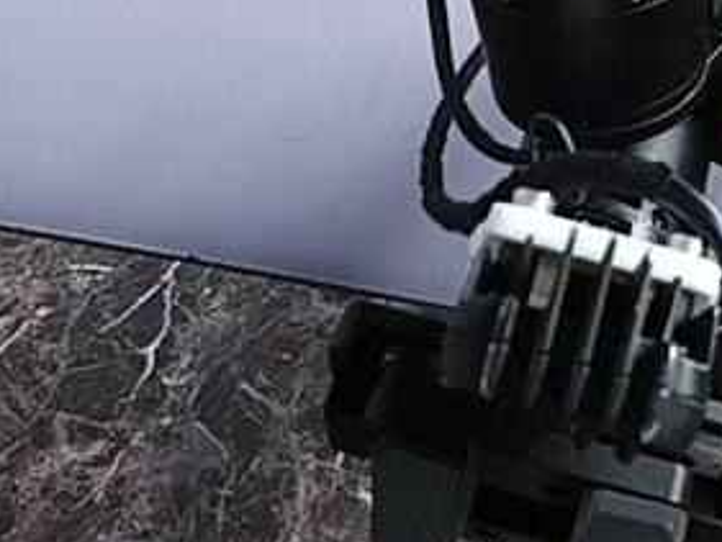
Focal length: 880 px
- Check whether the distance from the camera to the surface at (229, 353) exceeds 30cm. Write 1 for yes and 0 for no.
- 1
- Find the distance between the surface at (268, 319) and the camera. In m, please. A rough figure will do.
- 0.69m.
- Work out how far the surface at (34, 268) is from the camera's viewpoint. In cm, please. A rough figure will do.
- 73cm.
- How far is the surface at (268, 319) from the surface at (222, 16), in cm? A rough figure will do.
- 26cm.
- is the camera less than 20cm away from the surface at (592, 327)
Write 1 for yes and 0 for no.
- 1
